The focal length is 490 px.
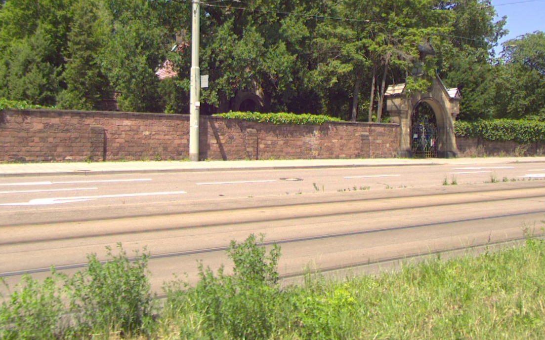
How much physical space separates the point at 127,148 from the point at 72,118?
98.4 inches

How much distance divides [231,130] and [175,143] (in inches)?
114

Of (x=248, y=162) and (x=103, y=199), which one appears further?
(x=248, y=162)

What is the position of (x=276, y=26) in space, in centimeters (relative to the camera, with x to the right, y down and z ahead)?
(23, -887, 3072)

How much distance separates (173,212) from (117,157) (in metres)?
11.1

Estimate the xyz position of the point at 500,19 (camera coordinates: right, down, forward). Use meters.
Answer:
(16.38, -10.46, 35.94)

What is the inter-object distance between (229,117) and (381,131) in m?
9.93

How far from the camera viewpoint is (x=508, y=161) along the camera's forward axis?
2656 centimetres

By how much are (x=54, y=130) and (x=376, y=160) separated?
566 inches

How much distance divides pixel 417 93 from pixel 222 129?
1337 centimetres

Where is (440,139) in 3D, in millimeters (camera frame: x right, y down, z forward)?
(10345, -1883, 31270)

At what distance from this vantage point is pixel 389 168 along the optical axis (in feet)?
66.6

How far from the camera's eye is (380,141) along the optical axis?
28107 millimetres

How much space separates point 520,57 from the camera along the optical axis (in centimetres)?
5542

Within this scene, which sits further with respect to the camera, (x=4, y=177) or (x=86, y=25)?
(x=86, y=25)

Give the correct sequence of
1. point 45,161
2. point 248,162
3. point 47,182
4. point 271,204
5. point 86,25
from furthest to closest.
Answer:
point 86,25 > point 248,162 > point 45,161 > point 47,182 > point 271,204

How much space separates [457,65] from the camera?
31.8m

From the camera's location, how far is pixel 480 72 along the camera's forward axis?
3363 cm

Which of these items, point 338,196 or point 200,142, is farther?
point 200,142

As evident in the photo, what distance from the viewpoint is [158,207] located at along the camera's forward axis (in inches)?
377

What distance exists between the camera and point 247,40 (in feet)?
89.7

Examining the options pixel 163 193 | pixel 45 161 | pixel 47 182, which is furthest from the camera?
pixel 45 161

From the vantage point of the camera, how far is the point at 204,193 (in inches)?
476
